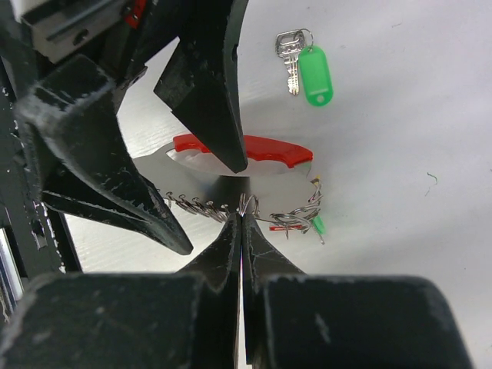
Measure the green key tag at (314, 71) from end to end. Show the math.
Real span ≈ 4.8 cm
Edges: (309, 46), (322, 105)
Span in pixels = √((322 - 309)² + (105 - 46)²) = 60 px
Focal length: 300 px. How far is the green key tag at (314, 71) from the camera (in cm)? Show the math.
Depth = focal length × real span / span in pixels = 300 × 4.8 / 60 = 24.0 cm
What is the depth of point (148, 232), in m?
0.156
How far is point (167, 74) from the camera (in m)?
0.169
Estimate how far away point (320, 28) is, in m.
0.240
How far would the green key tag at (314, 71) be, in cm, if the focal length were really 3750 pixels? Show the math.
Depth = focal length × real span / span in pixels = 3750 × 4.8 / 60 = 300.0 cm
